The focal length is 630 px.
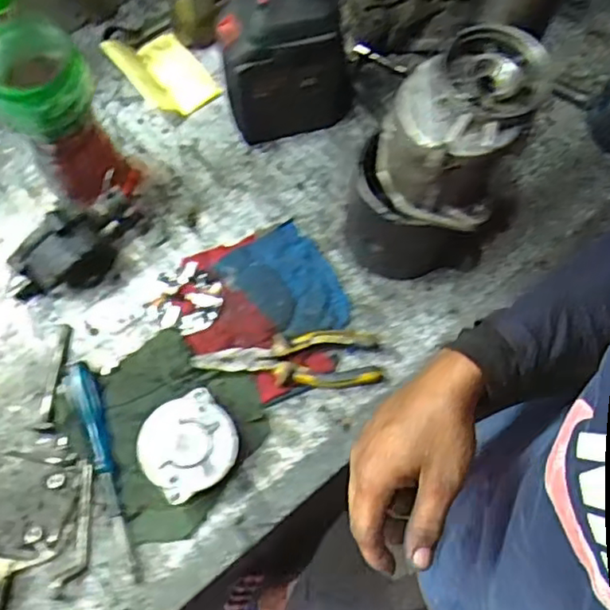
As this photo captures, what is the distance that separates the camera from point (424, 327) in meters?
0.639

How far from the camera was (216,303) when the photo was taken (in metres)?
0.629

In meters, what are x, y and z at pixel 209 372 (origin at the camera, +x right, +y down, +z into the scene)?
(-0.091, 0.064, 0.600)

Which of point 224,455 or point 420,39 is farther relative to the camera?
point 420,39

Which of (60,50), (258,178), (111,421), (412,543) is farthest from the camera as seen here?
(258,178)

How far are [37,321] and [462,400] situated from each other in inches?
16.75

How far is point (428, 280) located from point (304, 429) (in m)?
0.201

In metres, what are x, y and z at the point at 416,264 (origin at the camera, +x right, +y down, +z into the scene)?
(0.116, -0.042, 0.656)

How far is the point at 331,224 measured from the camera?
0.678m

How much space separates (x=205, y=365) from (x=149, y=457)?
0.103 meters

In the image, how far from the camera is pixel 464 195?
0.527 m

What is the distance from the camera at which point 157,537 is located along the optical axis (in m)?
0.562

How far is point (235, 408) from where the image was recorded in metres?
0.591

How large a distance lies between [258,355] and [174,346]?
0.082 metres

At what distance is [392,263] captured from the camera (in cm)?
64.7

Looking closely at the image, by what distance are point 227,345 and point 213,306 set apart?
42 millimetres

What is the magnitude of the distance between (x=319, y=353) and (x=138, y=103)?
35.9 centimetres

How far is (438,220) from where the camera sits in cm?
53.1

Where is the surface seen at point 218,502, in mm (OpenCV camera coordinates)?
(-78, 180, 575)

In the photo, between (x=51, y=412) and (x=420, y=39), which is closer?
(x=51, y=412)

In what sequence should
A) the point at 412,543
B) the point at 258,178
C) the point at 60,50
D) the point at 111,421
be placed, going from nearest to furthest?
the point at 412,543 < the point at 60,50 < the point at 111,421 < the point at 258,178

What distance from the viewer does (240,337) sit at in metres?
0.617

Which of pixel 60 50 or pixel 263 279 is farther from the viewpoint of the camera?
pixel 263 279
